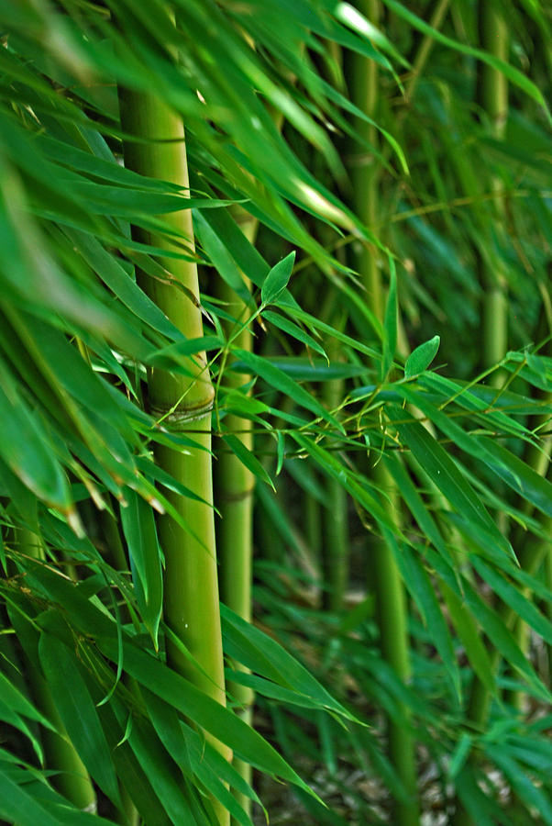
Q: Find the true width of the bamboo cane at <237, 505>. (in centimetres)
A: About 2.6 centimeters
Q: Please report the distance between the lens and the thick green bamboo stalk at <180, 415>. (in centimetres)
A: About 80.2 centimeters
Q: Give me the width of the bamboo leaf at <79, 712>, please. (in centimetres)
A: About 2.1 centimeters
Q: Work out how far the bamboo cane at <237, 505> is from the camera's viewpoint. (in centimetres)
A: About 104.6 centimeters
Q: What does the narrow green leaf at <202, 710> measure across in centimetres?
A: About 1.7 centimeters
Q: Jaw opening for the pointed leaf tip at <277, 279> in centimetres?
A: About 1.2 centimeters
